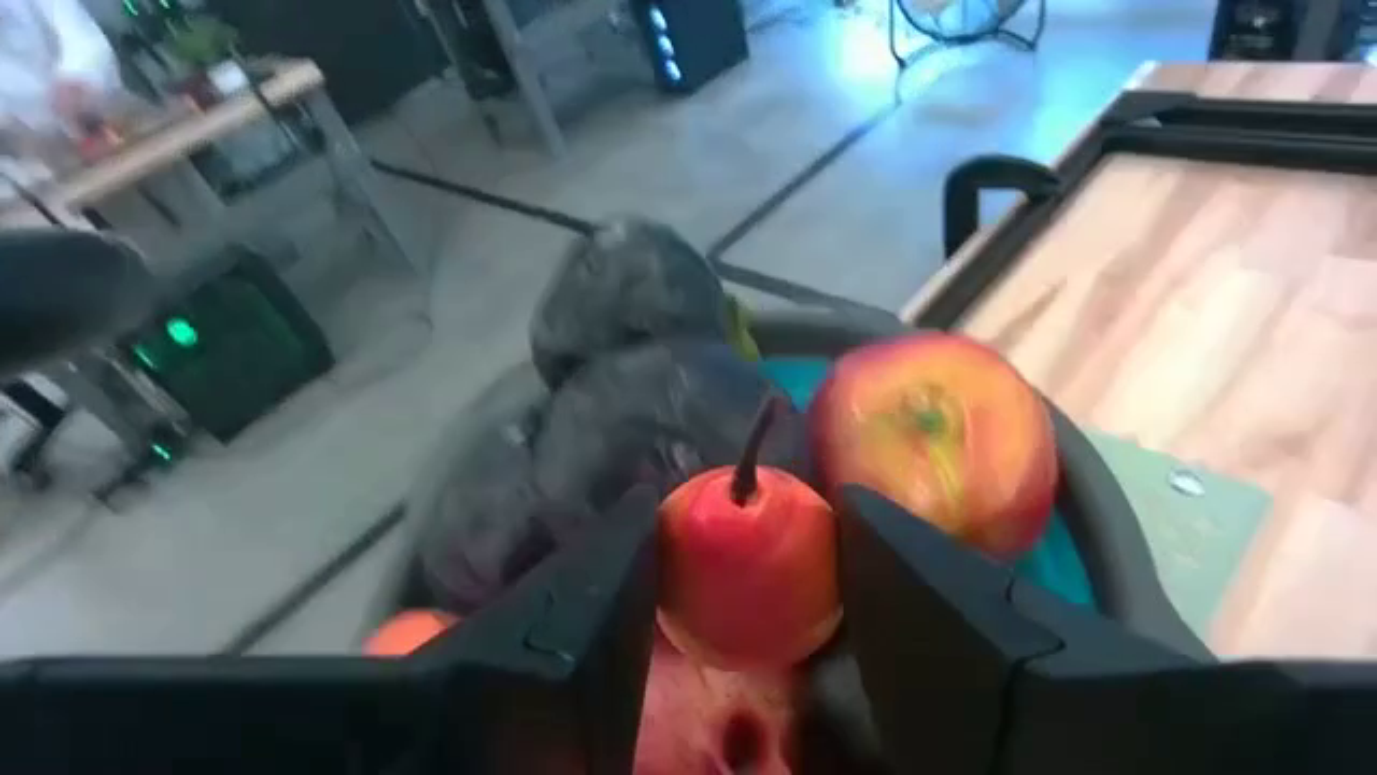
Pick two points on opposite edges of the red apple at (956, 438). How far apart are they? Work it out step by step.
Actual span ≈ 4.9 cm
Opposite edges: (822, 388), (1060, 477)
Apparent span = √((1060 − 822)² + (477 − 388)²) = 254 px
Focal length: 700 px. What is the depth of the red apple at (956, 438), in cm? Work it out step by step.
Distance from the camera = focal length × actual span ÷ apparent span = 700 × 4.9 ÷ 254 = 13.5 cm
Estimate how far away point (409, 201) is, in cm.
350.3
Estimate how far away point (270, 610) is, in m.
1.729
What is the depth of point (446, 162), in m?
3.802
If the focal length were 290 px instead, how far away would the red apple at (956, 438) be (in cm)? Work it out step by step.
Distance from the camera = focal length × actual span ÷ apparent span = 290 × 4.9 ÷ 254 = 5.6 cm
